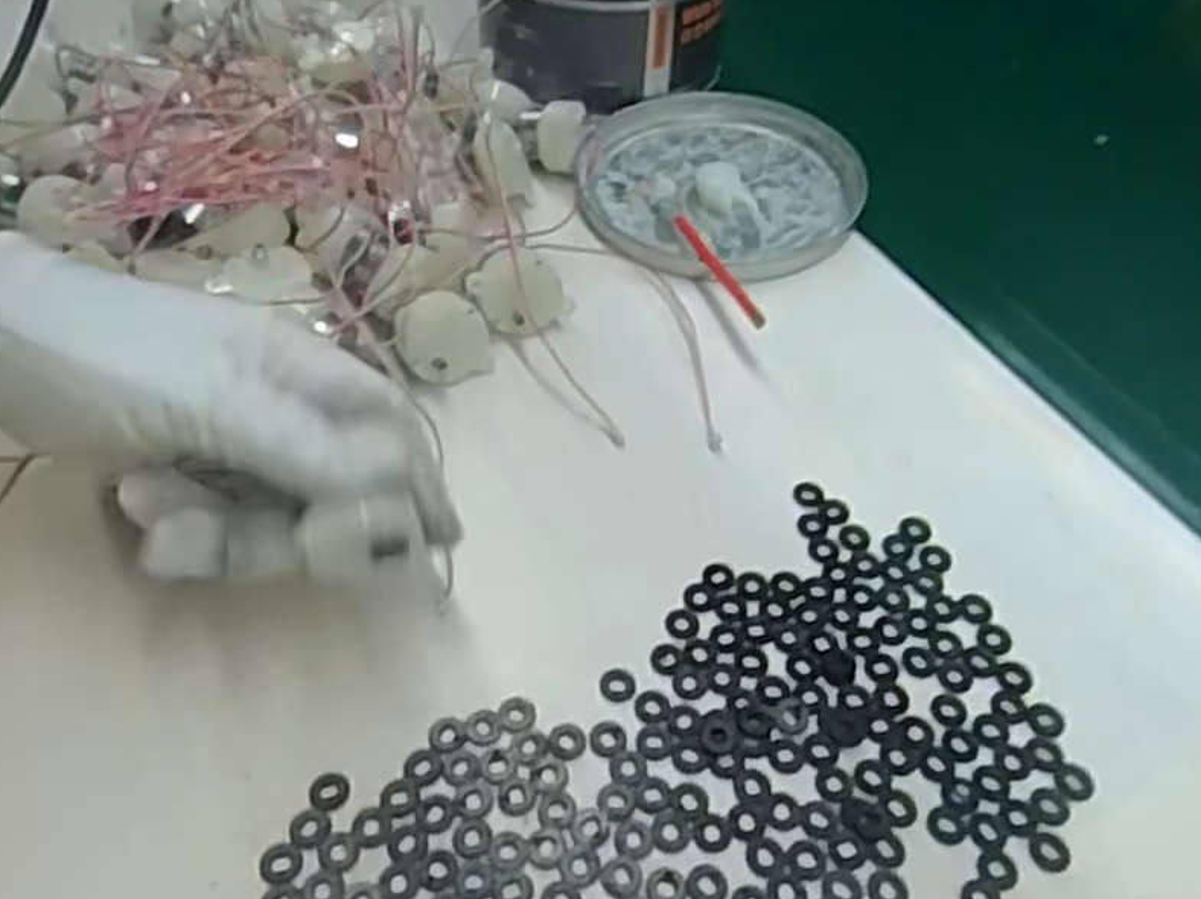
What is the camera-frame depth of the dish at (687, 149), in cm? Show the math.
Edge pixels: (575, 169), (865, 206)
Physical size parallel to the image plane ≈ 13.6 cm
Size in pixels = sqrt((865 - 575)^2 + (206 - 169)^2) = 292 px
Focal length ≈ 1070 px
Distance = focal length * physical size / size in pixels = 1070 * 13.6 / 292 = 49.8 cm
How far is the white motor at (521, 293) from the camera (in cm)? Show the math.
Edge pixels: (466, 293), (565, 294)
Physical size parallel to the image plane ≈ 3.8 cm
Size in pixels = sqrt((565 - 466)^2 + (294 - 293)^2) = 99 px
Distance = focal length * physical size / size in pixels = 1070 * 3.8 / 99 = 41.1 cm
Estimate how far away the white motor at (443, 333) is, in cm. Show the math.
Edge pixels: (392, 340), (491, 341)
Physical size parallel to the image plane ≈ 3.7 cm
Size in pixels = sqrt((491 - 392)^2 + (341 - 340)^2) = 99 px
Distance = focal length * physical size / size in pixels = 1070 * 3.7 / 99 = 40.0 cm
